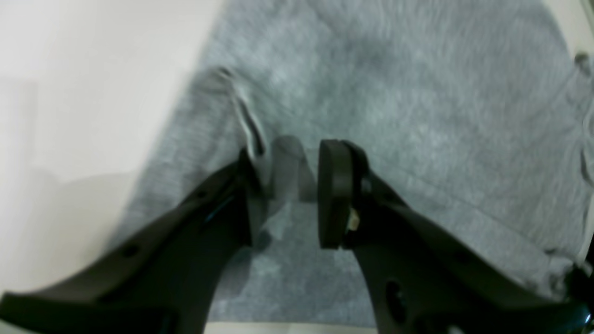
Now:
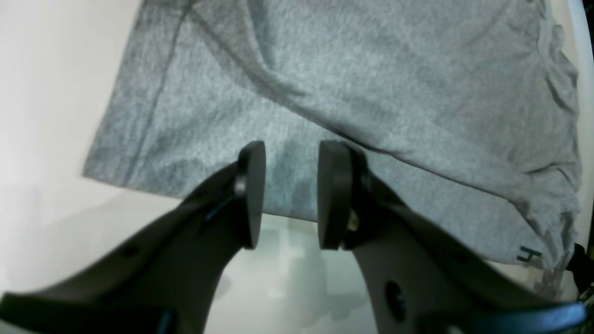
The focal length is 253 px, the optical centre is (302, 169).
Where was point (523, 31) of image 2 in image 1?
[575, 102]
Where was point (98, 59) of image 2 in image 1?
[134, 153]
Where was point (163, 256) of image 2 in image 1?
on the gripper
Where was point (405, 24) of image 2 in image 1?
[476, 100]
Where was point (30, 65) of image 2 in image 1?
[42, 164]
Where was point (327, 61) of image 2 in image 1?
[393, 147]
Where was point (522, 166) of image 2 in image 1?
[541, 243]
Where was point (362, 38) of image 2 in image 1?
[432, 118]
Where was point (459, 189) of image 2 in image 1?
hidden
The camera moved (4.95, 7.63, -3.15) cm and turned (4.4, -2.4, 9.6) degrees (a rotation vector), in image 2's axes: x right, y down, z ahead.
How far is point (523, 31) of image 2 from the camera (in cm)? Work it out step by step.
In image 1: (575, 102)
Lens distortion: too large to triangulate
Depth by eye ≈ 37.4 cm
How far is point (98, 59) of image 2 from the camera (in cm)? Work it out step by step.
In image 1: (134, 153)
Lens distortion: small
Corrected for the turn = (134, 153) rotated by (-4.4, 2.4, -9.6) degrees = (150, 199)
Shift in y = 199 - 59 = 140 px
Pixels from centre = 199 - 169 = 30 px
Depth = (focal length * move down - pixels from centre * move ahead) / shift = (253 * 7.63 - 30 * (-3.15)) / 140 = (1930.39 - (-94.5)) / 140 = 2024.89 / 140 = 14.5 cm
